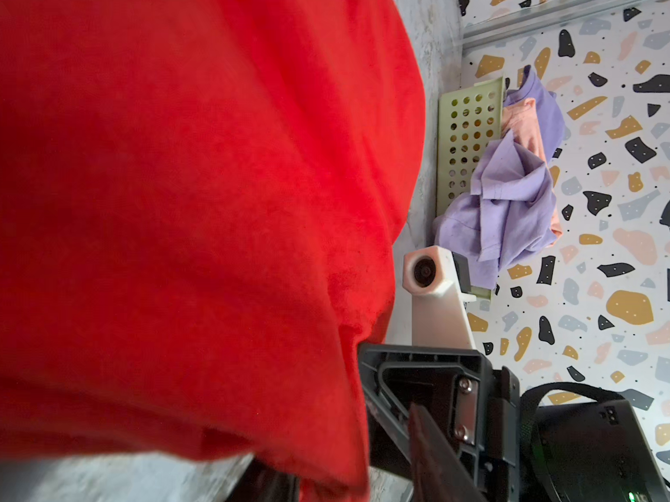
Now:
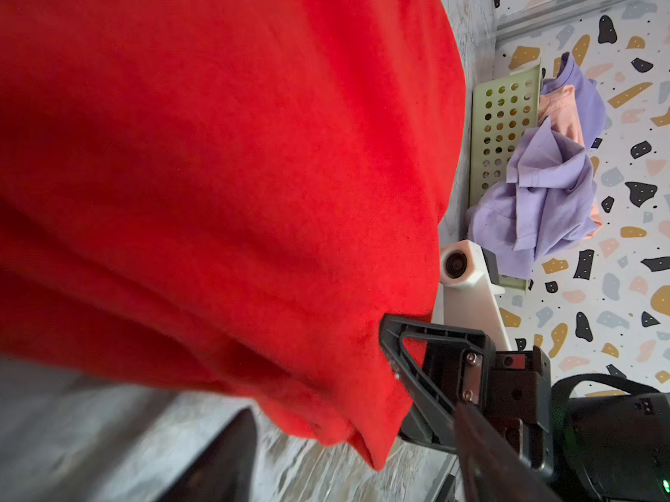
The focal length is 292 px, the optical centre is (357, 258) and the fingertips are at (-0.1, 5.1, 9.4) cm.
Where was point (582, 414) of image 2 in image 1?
[549, 424]
